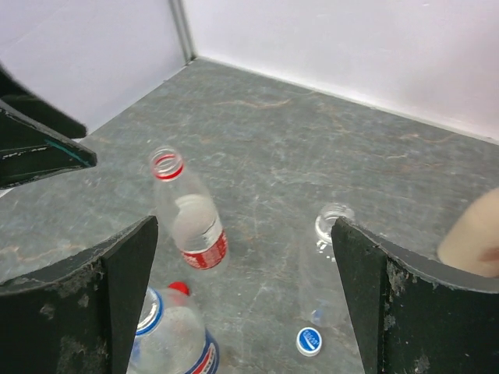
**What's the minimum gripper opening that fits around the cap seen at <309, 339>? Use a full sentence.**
To grasp the cap seen at <309, 339>, the gripper must open about 3.0 cm.

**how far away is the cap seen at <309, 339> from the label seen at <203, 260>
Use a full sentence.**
The distance from the label seen at <203, 260> to the cap seen at <309, 339> is 15.9 cm.

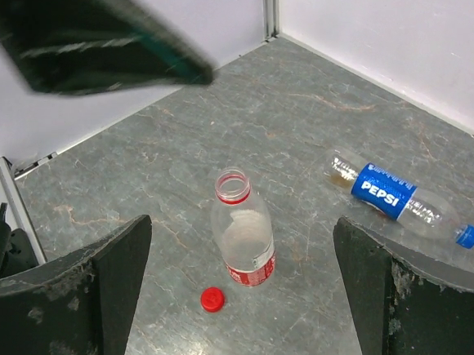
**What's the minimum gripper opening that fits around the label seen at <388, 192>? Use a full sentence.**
To grasp the label seen at <388, 192>, the gripper must open about 5.2 cm.

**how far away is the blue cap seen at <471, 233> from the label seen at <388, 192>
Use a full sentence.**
The distance from the label seen at <388, 192> to the blue cap seen at <471, 233> is 11.4 cm.

